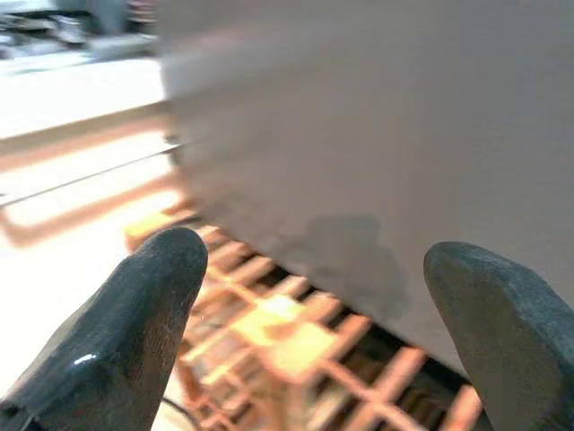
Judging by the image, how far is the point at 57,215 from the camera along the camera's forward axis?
0.371 metres

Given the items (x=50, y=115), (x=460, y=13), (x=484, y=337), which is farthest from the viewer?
(x=50, y=115)

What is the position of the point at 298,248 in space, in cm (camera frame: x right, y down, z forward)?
(0.7, 2.8, 33.2)

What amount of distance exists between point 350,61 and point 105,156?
11.42 inches

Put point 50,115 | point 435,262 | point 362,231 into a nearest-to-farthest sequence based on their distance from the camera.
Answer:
1. point 435,262
2. point 362,231
3. point 50,115

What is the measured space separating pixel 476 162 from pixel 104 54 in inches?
14.93

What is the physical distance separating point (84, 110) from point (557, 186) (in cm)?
37.5

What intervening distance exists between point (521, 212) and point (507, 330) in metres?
0.127

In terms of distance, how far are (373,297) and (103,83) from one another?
1.038ft

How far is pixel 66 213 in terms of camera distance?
1.232 ft

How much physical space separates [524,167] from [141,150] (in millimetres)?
365

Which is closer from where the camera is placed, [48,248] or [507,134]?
[507,134]

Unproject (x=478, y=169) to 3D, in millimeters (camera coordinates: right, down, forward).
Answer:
(92, -24, 178)

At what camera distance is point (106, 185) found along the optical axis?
0.392 metres

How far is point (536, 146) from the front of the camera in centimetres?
15.5

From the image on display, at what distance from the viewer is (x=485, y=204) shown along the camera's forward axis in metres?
0.183

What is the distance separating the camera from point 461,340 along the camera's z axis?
8.5cm

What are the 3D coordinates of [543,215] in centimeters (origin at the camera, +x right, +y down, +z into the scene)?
(11.5, -0.1, 16.5)

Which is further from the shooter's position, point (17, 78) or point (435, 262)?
point (17, 78)

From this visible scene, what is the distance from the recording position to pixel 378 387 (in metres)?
0.263

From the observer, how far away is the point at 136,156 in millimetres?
399

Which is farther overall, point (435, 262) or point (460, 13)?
point (460, 13)

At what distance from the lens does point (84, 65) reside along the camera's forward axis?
349 mm
